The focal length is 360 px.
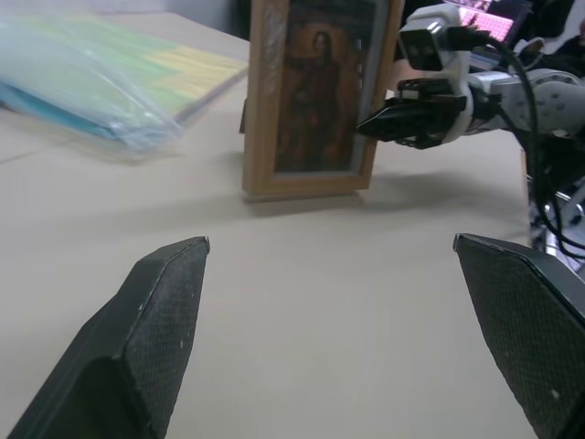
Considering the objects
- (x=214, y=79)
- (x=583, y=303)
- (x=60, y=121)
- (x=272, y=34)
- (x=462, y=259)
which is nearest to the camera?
(x=583, y=303)

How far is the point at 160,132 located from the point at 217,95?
160 mm

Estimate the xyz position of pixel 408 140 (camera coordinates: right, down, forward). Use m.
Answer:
(0.103, -0.072, 0.320)

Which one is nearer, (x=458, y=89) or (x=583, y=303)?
(x=583, y=303)

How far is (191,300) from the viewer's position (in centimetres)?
8.5

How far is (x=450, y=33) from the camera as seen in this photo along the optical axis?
27.6 centimetres

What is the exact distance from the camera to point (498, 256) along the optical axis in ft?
0.26

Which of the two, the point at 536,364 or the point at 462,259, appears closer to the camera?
the point at 536,364

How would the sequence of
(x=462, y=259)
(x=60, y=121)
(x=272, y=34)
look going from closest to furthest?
(x=462, y=259), (x=272, y=34), (x=60, y=121)

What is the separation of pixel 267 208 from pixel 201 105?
19.5 centimetres

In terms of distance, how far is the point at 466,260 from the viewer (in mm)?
93

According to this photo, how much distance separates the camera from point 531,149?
0.33 meters

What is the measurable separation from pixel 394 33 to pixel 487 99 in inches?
4.50

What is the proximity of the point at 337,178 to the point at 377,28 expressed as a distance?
0.402 ft

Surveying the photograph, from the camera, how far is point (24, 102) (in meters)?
0.33

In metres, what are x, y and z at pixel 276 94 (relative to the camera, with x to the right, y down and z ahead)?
(-0.012, -0.093, 0.266)

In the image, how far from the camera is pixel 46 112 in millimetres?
325

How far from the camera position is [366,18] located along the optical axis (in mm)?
272

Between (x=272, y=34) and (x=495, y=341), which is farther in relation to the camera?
(x=272, y=34)

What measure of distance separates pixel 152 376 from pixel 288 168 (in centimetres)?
24.4

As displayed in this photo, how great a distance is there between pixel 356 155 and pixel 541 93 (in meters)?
0.18

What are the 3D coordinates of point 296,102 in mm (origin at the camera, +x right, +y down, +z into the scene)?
(3, -91, 277)

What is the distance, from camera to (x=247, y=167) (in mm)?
282
